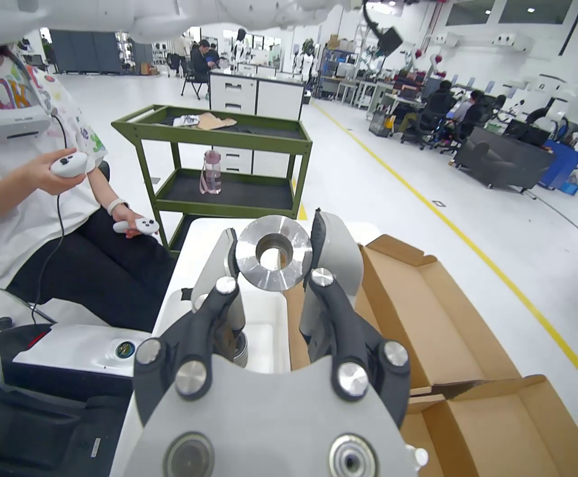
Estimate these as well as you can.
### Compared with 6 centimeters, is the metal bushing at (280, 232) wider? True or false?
false

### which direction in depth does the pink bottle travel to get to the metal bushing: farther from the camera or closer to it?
closer

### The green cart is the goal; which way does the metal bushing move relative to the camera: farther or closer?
farther

